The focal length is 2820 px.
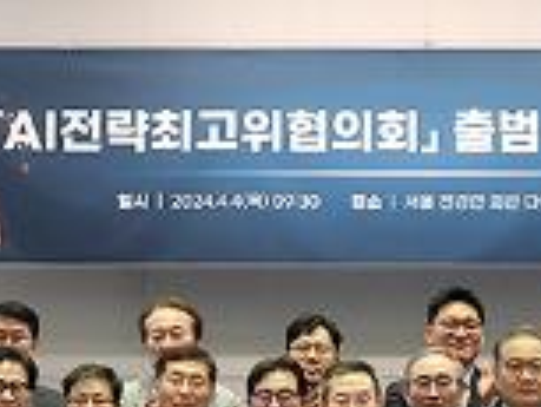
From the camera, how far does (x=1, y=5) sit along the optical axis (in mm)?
8638

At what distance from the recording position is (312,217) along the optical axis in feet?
27.5

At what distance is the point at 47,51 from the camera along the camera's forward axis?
8.35m

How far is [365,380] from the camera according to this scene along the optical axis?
20.7 ft

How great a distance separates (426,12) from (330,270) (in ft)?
2.76

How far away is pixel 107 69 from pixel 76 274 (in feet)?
2.22

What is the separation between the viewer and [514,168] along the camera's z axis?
8347 mm

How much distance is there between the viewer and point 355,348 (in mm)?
8597

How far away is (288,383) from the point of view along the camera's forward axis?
646 cm

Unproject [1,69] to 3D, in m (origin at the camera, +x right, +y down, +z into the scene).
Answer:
(-0.79, -0.40, 8.35)

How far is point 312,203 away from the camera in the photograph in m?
8.38

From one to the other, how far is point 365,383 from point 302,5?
2.55 meters

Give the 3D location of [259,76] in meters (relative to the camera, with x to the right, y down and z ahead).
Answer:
(-0.03, -0.38, 8.38)

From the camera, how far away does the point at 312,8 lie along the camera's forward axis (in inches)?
340

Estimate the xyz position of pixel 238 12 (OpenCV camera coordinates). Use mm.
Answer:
(-96, -584, 8630)
